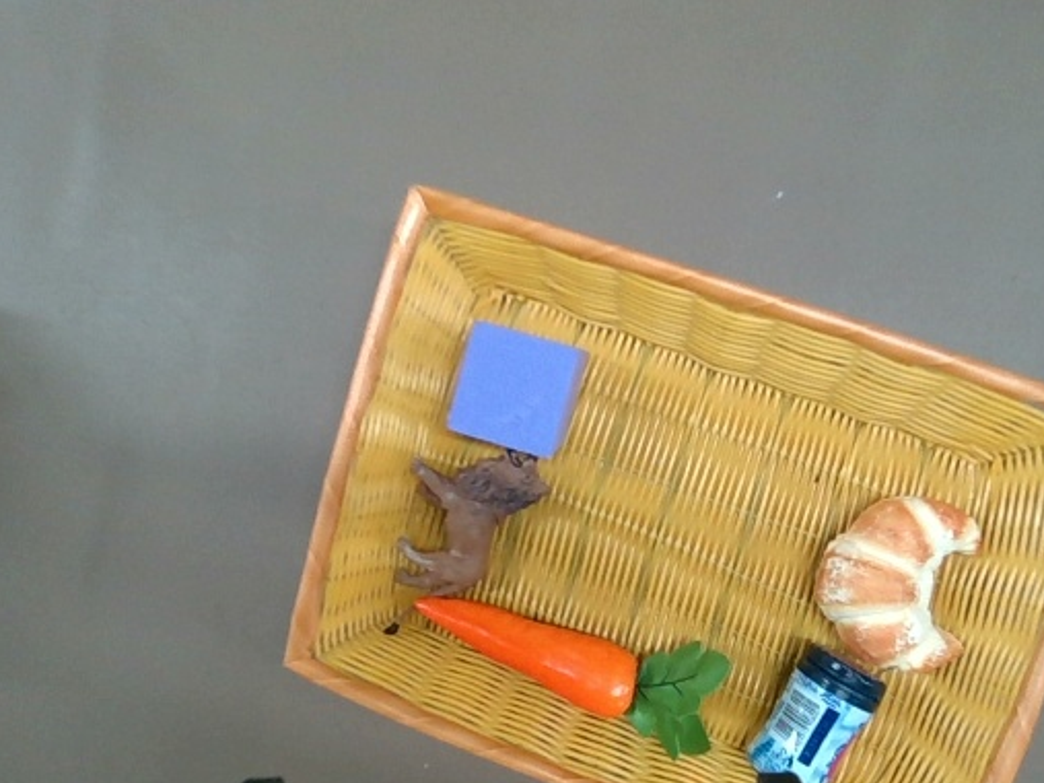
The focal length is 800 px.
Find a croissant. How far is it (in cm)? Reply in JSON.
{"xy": [882, 565], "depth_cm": 42.6}
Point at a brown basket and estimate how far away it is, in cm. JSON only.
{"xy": [744, 419], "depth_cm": 47.5}
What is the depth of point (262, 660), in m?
0.53
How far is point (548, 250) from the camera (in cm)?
42.5
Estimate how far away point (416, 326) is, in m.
0.46
